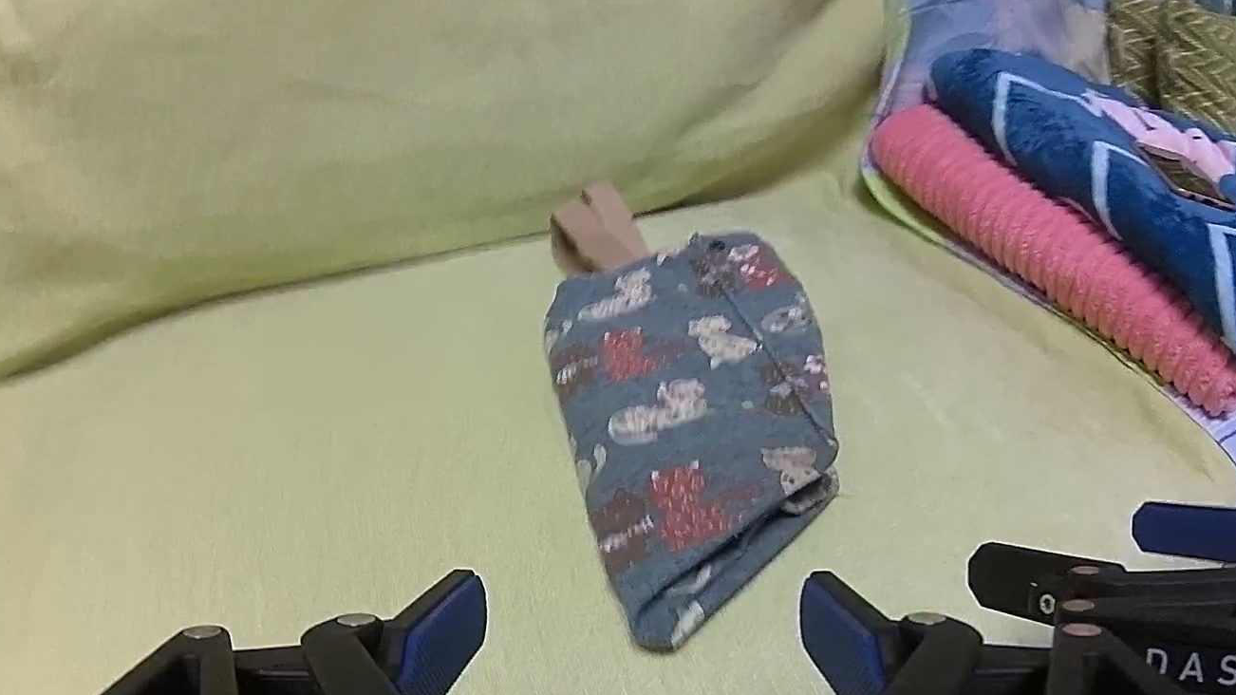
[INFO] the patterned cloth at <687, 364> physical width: 141 millimeters
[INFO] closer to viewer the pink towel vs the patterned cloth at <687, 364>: the patterned cloth
